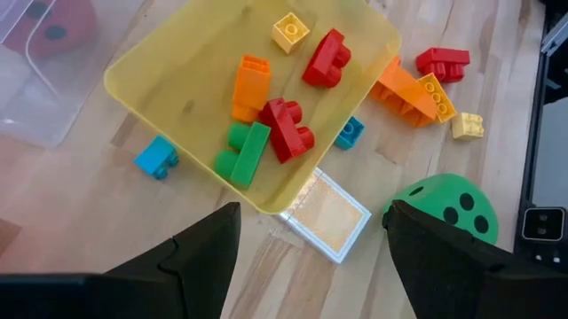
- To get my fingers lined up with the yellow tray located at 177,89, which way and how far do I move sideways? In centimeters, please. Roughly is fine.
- left by 13 cm
